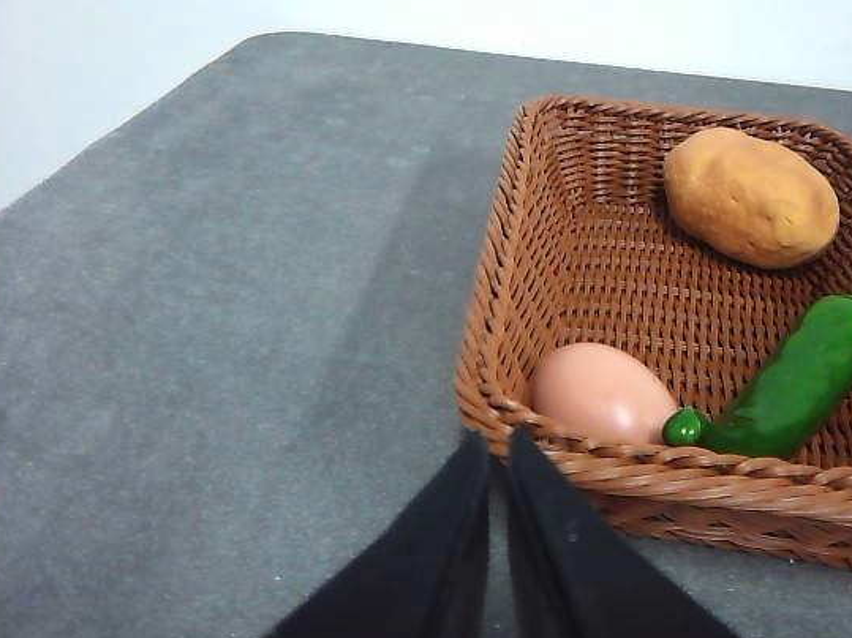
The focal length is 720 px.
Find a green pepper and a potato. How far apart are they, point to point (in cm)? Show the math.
Green pepper: pixel (791, 381), depth: about 26.7 cm
Potato: pixel (750, 198), depth: about 35.1 cm
Gap across the image: about 7.9 cm
Depth gap = 35.1 - 26.7 = 8.4 cm
Distance = sqrt(gap across the image^2 + depth gap^2) = sqrt(7.9^2 + 8.4^2) = 11.5 cm
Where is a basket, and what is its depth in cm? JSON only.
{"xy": [614, 183], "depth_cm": 43.4}
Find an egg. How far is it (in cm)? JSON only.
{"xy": [603, 390], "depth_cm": 24.1}
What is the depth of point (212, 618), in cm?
21.3
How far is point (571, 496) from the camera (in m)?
0.10
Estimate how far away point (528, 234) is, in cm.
30.8
